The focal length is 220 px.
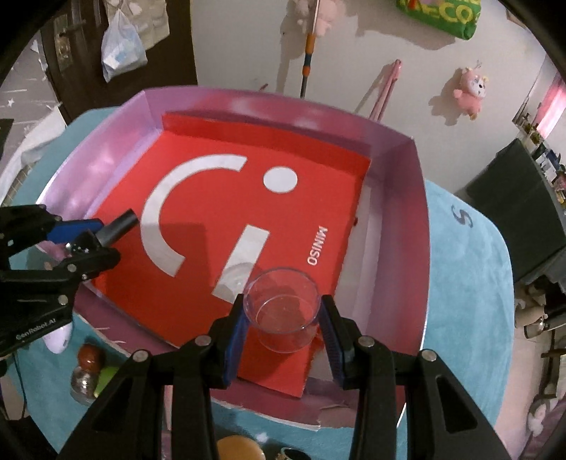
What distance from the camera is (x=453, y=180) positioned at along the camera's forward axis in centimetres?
100.3

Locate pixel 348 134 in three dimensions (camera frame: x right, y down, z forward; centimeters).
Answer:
(6.2, -10.4, 17.9)

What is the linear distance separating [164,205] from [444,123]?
1237 millimetres

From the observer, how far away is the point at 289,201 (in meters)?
0.191

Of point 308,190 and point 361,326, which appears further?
point 308,190

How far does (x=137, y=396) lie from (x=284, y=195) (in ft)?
0.600

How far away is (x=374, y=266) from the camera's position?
0.561 ft

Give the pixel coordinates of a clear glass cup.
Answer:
(283, 311)

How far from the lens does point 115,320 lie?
11.9 cm

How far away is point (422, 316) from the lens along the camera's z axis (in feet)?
0.290

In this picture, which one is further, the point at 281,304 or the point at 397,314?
the point at 281,304

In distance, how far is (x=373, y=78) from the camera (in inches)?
28.55

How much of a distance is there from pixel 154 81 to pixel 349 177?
1122 millimetres

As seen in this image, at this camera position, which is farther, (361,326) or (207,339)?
(361,326)

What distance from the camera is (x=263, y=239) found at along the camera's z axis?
0.572ft

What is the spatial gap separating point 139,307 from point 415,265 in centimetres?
19.9

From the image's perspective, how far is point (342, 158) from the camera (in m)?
0.194

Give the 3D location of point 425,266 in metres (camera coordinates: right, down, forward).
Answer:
(0.079, 0.011, 0.102)
